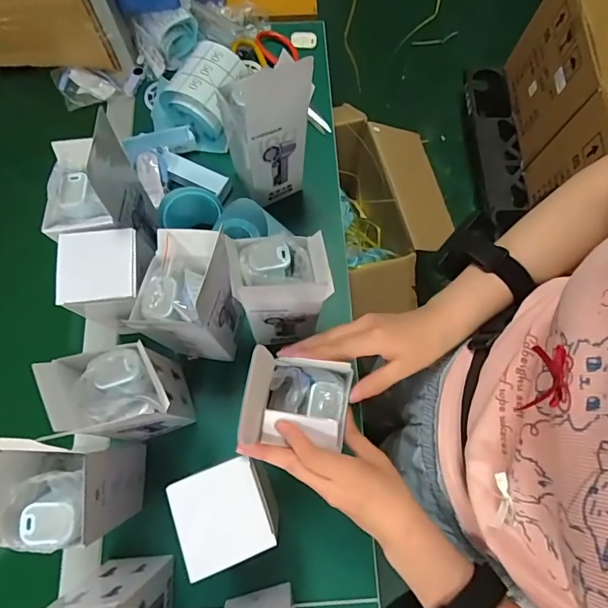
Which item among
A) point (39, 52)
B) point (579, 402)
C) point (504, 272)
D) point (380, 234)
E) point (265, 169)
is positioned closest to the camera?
point (579, 402)

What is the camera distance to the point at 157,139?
60.7 cm

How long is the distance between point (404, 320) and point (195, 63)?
44.9 cm

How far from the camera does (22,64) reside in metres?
0.647

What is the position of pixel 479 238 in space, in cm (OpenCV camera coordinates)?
(16.2, -6.1, 40.9)

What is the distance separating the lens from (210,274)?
0.411 metres

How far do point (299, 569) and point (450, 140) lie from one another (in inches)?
53.70

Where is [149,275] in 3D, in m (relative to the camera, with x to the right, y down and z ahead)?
(-0.146, -0.027, 0.415)

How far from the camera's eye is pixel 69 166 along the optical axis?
433 mm

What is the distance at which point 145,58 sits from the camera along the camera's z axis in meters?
0.664

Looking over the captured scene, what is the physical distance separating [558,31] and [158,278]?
121.9cm

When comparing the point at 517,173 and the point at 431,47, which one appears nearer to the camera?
the point at 517,173

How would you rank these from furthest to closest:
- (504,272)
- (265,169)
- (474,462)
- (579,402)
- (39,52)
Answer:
(39,52), (265,169), (504,272), (474,462), (579,402)

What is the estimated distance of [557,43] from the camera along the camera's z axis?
108.2 cm

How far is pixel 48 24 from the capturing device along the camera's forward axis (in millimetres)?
581

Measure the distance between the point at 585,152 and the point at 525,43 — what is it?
45.7 centimetres

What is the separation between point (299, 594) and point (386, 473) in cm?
22.8

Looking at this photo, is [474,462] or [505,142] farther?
[505,142]

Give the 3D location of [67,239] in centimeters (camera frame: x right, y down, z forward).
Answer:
(-22.7, -6.2, 41.9)

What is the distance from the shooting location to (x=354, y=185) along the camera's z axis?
122.5 cm

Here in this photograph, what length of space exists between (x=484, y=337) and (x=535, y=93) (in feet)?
3.794

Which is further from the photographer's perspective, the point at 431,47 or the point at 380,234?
the point at 431,47

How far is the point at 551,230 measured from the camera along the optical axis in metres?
0.379
